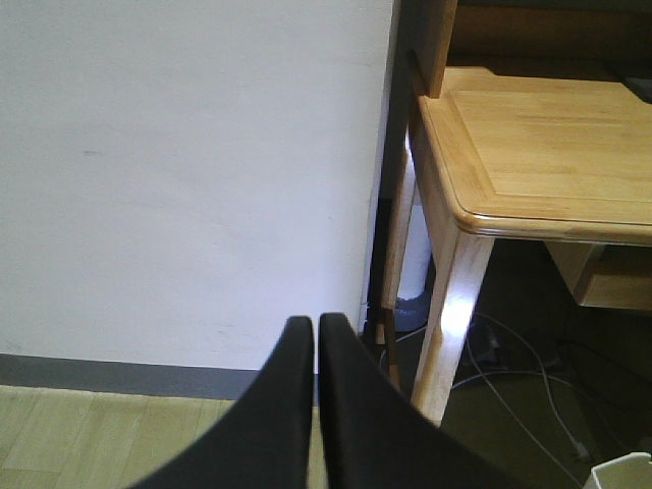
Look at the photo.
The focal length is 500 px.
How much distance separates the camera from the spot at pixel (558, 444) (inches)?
Looks like 43 inches.

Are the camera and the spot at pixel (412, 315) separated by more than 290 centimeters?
No.

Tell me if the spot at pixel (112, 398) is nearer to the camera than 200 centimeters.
Yes.

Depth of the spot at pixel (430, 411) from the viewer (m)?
0.70 meters or so.

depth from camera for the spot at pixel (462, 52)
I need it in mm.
It's about 893 millimeters away.

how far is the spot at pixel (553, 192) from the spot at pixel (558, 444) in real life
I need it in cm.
Around 83 centimeters.

